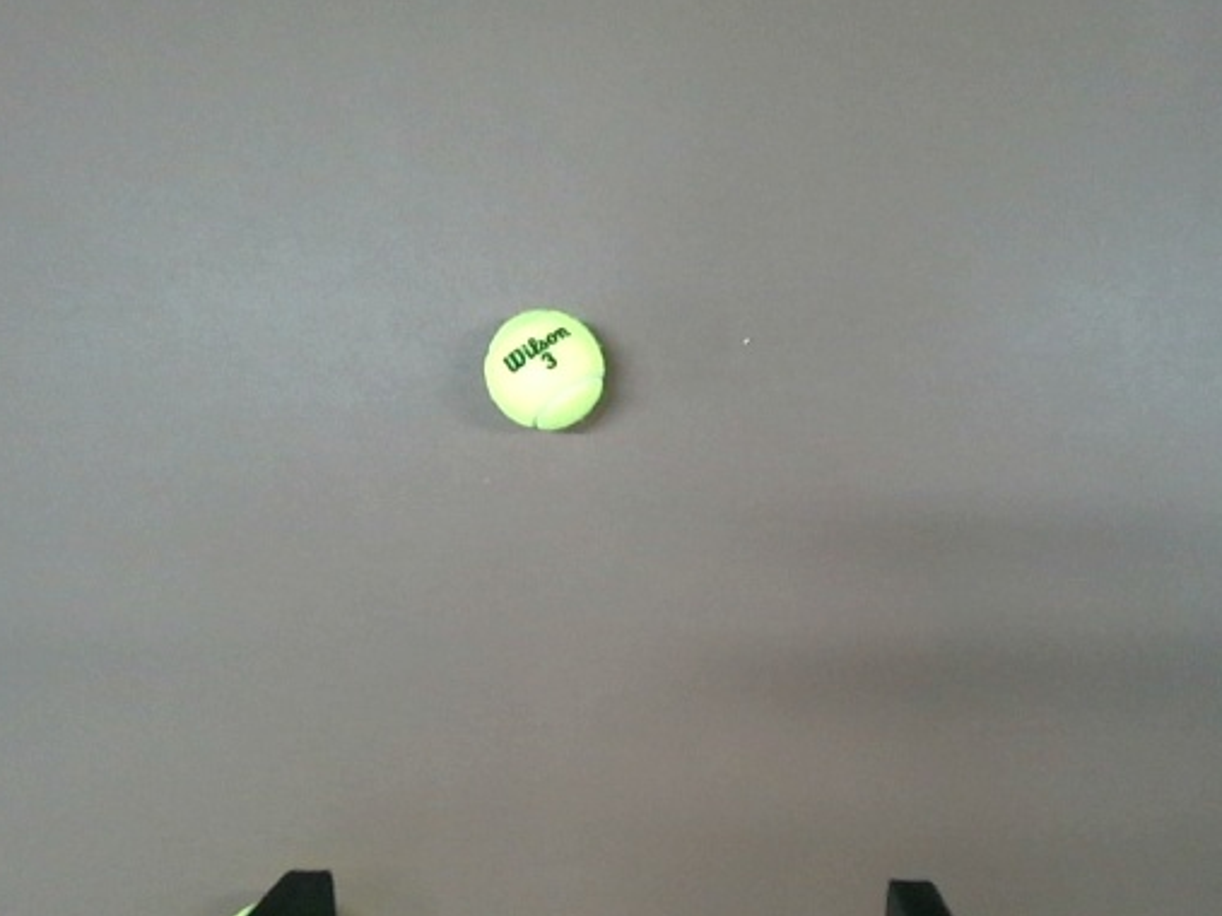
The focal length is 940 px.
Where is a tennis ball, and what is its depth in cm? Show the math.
Pixel: (543, 357)
Edges: (485, 370), (603, 370)
Size in the image = 603 - 485 = 118 px
Real size ≈ 6.7 cm
Depth = focal length * real size / size in the image = 940 * 6.7 / 118 = 53.4 cm
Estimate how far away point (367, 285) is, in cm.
57.3
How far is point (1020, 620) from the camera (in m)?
0.61
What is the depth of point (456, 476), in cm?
59.4
